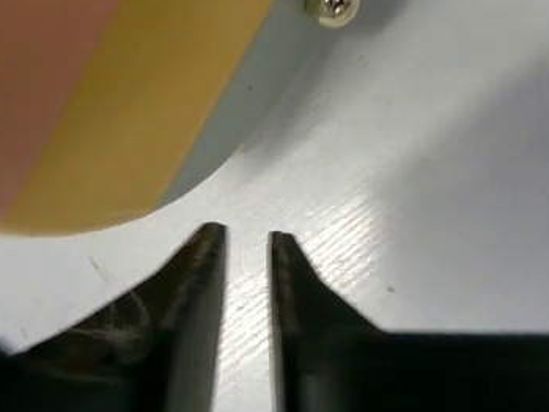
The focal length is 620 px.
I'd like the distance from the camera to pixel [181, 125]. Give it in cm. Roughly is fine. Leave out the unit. 21
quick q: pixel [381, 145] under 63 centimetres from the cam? yes
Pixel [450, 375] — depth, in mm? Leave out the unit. 33
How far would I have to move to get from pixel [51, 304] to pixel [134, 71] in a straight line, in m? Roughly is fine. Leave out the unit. 0.23
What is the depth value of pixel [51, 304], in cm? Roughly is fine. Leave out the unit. 36
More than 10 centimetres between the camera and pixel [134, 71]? yes
